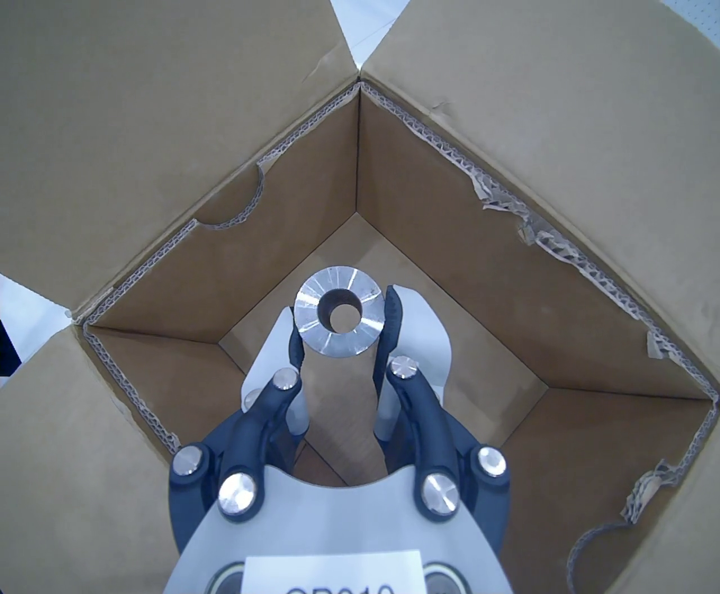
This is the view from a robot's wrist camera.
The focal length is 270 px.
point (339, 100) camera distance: 17.1 centimetres.
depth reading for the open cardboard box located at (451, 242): 22.2 centimetres.
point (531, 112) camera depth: 14.4 centimetres.
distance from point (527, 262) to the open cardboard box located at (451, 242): 6.2 centimetres.
